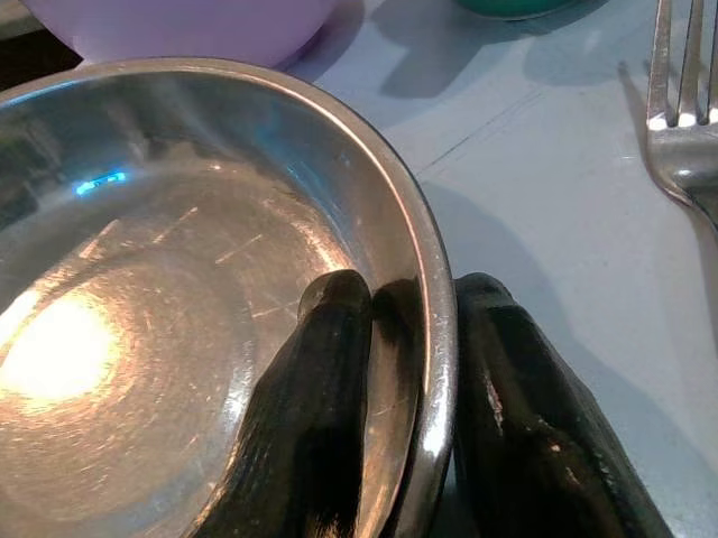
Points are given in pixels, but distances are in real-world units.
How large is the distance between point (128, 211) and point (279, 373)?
10.9 centimetres

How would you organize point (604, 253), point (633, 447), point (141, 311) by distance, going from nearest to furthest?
point (633, 447)
point (604, 253)
point (141, 311)

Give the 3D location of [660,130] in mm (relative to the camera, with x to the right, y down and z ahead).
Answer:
(77, -34, 117)

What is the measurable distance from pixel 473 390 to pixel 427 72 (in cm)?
12.5

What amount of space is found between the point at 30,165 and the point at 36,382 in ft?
0.221

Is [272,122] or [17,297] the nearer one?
[272,122]

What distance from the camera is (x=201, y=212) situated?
145 millimetres

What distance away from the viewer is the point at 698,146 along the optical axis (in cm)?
11.2

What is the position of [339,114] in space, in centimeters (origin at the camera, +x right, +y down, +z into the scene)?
(-0.5, -3.4, 10.4)

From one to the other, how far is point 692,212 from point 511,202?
0.041m

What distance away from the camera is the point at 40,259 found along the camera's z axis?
0.147 metres

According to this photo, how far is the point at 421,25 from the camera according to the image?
0.176m

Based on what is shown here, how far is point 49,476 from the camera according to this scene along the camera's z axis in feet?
0.365

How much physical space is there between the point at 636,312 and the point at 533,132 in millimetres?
59

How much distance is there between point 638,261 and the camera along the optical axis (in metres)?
0.106

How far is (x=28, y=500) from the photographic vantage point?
0.109m

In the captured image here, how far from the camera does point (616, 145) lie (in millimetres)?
124

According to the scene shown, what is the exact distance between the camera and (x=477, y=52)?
0.158 metres

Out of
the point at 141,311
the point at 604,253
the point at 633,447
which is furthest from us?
the point at 141,311

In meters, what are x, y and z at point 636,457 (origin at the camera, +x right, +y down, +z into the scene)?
(0.052, 0.037, 0.086)

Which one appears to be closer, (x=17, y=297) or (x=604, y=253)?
(x=604, y=253)

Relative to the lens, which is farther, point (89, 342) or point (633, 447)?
point (89, 342)
